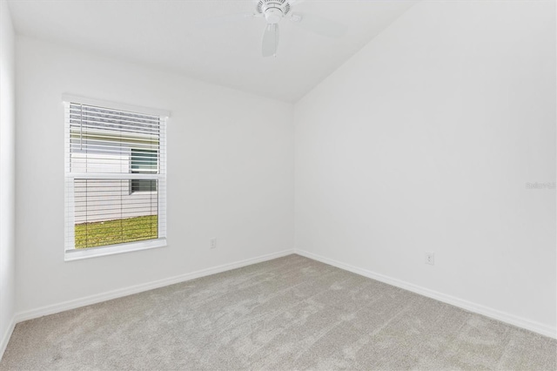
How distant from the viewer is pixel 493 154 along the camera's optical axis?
7.61 ft

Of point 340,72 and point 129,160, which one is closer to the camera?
point 129,160

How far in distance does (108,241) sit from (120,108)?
1.31m

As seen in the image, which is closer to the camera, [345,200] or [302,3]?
[302,3]

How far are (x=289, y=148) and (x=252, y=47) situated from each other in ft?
5.28

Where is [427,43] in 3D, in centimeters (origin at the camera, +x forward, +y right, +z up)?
(269, 143, 136)

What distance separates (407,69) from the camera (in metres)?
2.85

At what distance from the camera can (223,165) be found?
3422 millimetres

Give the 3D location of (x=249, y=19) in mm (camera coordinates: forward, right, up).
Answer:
(2463, -255, 1450)

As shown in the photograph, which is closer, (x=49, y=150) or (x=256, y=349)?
(x=256, y=349)

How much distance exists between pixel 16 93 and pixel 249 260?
281 centimetres

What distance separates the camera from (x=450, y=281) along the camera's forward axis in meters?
2.58

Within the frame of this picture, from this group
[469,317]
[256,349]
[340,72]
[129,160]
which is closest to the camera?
[256,349]

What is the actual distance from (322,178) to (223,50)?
6.39ft

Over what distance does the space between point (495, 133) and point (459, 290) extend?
4.57 feet

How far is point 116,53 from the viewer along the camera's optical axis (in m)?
2.57

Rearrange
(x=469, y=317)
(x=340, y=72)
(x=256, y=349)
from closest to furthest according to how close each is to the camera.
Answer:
(x=256, y=349) → (x=469, y=317) → (x=340, y=72)

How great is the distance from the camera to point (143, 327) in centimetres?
215

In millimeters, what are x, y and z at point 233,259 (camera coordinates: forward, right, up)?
(3551, -565, -927)

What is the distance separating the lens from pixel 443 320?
2.27m

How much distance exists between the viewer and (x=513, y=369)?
1.70 m

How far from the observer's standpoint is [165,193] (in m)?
3.00

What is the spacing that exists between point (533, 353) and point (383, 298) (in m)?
1.06
